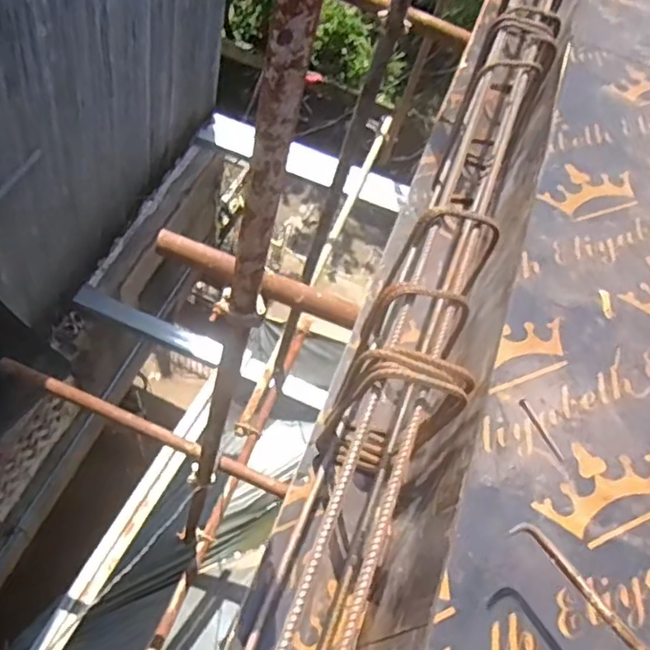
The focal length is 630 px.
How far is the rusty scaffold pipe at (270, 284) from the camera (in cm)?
115.0
